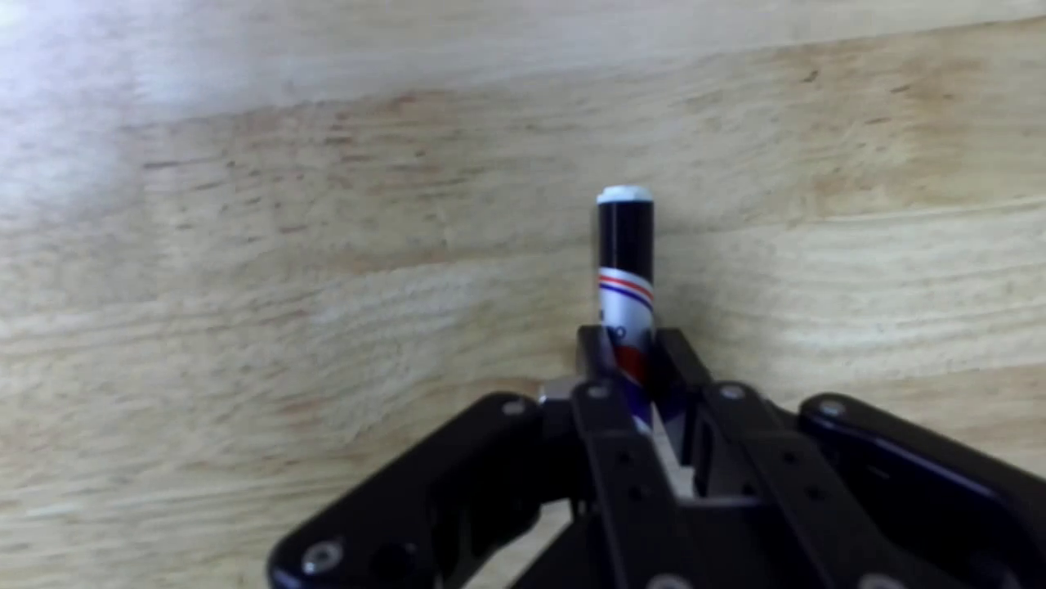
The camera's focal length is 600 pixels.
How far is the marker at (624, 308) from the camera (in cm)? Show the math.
Physical span ≈ 1.4 cm
Opposite edges: (600, 308), (652, 308)
Span in pixels = 652 - 600 = 52 px
Depth = focal length × physical span / span in pixels = 600 × 1.4 / 52 = 16.2 cm
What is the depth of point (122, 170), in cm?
17.8
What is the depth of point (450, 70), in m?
0.178
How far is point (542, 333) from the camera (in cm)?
18.2
